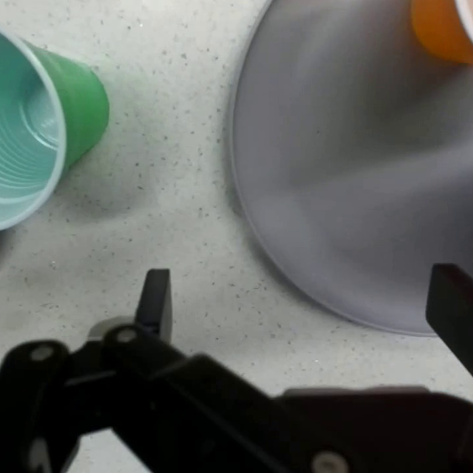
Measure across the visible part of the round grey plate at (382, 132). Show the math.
Real size ≈ 17.5 cm
Opposite edges: (411, 333), (433, 58)
Size in the image = √((433 − 411)² + (333 − 58)²) = 276 px
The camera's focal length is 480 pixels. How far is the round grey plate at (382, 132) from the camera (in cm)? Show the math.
Distance = focal length × real size / size in the image = 480 × 17.5 / 276 = 30.4 cm
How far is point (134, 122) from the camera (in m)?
0.31
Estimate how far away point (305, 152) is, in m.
0.30
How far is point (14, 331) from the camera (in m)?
0.37
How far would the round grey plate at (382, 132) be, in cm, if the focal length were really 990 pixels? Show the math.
Distance = focal length × real size / size in the image = 990 × 17.5 / 276 = 62.8 cm
